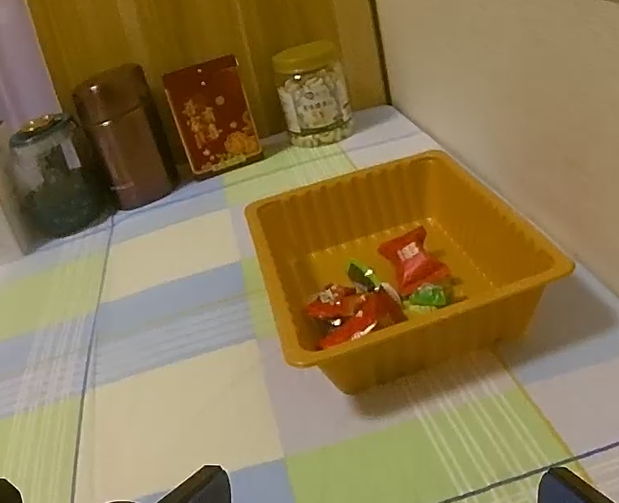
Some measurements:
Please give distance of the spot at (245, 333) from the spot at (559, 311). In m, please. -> 0.271
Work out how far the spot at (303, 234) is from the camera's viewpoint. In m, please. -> 0.617
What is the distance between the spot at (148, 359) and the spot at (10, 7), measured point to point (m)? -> 1.423
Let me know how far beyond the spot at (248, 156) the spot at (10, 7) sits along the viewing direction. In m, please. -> 0.605
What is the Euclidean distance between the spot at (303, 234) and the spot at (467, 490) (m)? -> 0.336
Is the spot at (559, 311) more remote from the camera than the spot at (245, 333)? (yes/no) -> no
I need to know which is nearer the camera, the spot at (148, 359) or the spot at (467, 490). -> spot at (467, 490)
